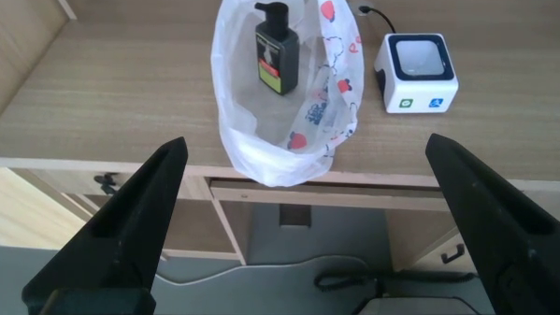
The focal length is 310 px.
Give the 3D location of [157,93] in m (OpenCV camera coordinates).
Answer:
(-0.200, -0.103, 0.502)

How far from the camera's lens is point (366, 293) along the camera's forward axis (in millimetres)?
1009

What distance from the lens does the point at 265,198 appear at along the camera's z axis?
54.8cm

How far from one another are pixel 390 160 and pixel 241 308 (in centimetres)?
77.9

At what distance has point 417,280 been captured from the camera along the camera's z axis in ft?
3.368

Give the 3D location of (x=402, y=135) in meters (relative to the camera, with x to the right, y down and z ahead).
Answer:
(0.180, -0.032, 0.462)

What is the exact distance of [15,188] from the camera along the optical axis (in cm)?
59.2

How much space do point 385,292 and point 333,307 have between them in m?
0.180

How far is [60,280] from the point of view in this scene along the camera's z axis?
0.068 meters

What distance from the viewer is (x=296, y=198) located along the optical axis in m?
0.543

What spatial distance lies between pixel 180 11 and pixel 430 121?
0.518m

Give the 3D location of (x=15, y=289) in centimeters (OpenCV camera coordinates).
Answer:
(-91.8, 45.7, 105.8)

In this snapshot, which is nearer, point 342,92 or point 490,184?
point 490,184

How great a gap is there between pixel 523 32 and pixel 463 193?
68.8cm

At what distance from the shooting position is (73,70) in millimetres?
532

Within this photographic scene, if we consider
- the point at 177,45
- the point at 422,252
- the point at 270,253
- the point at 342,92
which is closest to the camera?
the point at 342,92

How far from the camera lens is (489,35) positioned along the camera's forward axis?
59.4 centimetres

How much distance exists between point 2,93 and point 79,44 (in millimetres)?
151

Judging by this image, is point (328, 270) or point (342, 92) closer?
point (342, 92)

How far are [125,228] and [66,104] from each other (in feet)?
1.691

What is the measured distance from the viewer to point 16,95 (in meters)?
0.514

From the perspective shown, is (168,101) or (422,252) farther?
(422,252)

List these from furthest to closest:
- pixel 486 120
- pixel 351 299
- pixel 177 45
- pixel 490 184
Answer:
pixel 351 299, pixel 177 45, pixel 486 120, pixel 490 184
